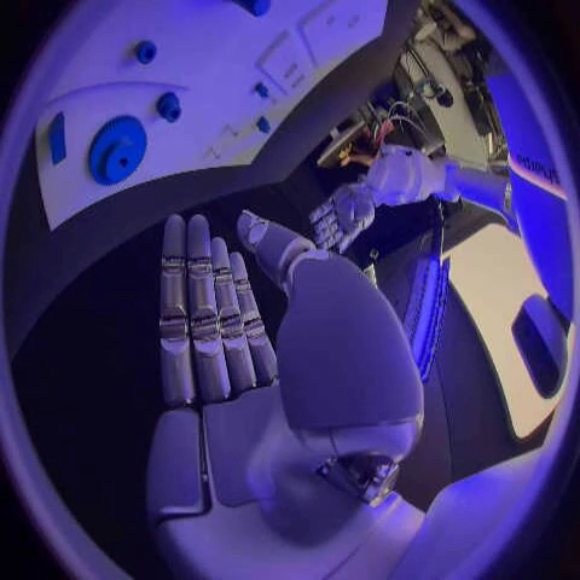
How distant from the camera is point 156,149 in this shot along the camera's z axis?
126 mm

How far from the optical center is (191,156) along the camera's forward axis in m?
0.188

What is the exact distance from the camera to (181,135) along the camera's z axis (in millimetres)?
143

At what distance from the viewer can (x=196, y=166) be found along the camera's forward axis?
0.708ft

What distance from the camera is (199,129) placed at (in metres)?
0.158

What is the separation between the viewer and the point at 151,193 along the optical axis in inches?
7.06

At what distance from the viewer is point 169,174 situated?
7.12 inches

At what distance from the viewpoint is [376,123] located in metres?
0.951

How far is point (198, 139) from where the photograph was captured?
0.562 ft
